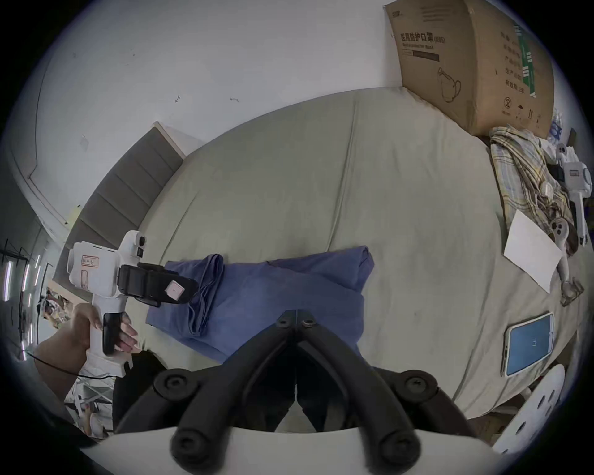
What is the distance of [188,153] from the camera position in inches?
41.54

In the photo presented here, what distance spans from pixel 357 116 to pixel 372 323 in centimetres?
58.1

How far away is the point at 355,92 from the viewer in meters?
0.63

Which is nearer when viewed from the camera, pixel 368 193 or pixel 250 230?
pixel 368 193

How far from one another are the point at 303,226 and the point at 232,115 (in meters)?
0.98

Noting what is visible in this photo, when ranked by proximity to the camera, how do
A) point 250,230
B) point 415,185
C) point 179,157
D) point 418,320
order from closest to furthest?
point 418,320, point 415,185, point 250,230, point 179,157

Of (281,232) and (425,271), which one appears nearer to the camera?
(425,271)

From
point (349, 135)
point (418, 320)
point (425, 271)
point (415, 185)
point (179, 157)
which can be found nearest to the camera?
point (418, 320)

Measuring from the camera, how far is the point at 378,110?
0.45 metres

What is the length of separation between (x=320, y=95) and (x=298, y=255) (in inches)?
35.75

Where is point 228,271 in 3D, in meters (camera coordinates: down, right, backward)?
(0.059, -0.121, -0.289)

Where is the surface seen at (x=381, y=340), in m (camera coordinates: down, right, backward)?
(0.120, 0.099, -0.167)

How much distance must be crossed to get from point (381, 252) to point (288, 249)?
14.3 cm

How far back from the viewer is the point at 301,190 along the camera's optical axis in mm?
348

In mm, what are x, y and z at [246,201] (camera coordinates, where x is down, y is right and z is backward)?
(-86, -120, -397)

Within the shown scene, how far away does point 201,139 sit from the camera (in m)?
0.97

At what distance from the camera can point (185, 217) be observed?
0.48 m

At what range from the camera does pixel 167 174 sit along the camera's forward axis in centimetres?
91.0

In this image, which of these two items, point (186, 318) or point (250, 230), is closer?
point (186, 318)

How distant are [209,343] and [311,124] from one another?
2.132ft

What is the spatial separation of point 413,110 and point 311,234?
1.871 feet

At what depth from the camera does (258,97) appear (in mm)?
749

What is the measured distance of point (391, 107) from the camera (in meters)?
0.45
